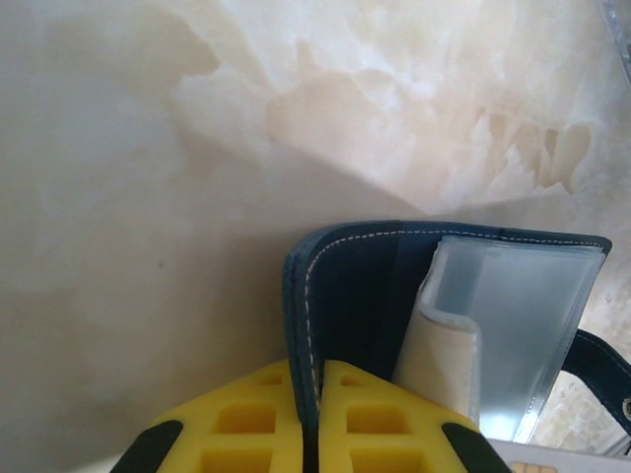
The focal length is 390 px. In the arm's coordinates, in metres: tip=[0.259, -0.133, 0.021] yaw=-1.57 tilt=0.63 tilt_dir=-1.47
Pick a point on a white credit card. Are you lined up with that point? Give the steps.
White credit card: pixel (525, 458)
Where the gripper would land, going straight down: (289, 358)
Gap right in the picture ~ 0.026 m
Gap up in the picture ~ -0.005 m
Picture right, in the arm's axes = (cos(yaw), sin(yaw)) = (cos(-1.57), sin(-1.57)) = (0.001, -1.000)
Picture up, in the arm's axes = (-sin(yaw), cos(yaw)) = (1.000, 0.001)
Move = gap right * picture right + gap up * picture up = 0.026 * (0.001, -1.000) + (-0.005) * (1.000, 0.001) = (-0.005, -0.026) m
Goal = tip + move = (0.259, -0.133) + (-0.005, -0.026) = (0.254, -0.159) m
Distance to move = sqrt((-0.005)**2 + (-0.026)**2) = 0.026 m
Lined up (within 0.02 m)? 0.026 >= 0.02, so no
